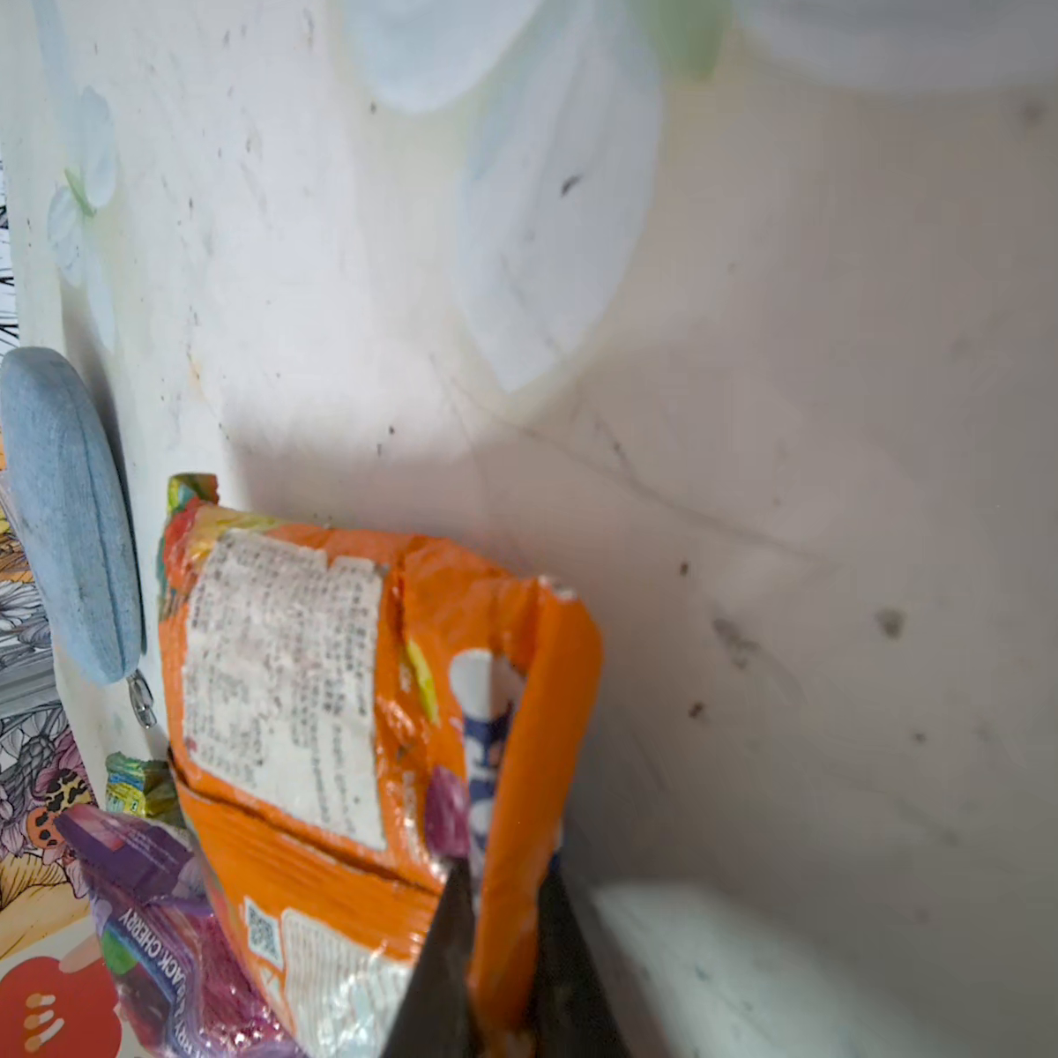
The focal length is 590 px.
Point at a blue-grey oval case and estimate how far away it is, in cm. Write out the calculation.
Location: (63, 497)
Edge pixels: (20, 348), (115, 682)
Apparent size = sqrt((115 - 20)^2 + (682 - 348)^2) = 347 px
Real size: about 15.3 cm
Distance = focal length * real size / apparent size = 590 * 15.3 / 347 = 26.0 cm
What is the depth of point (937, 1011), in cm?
6.6
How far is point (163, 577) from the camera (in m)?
0.13
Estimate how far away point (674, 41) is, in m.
0.06
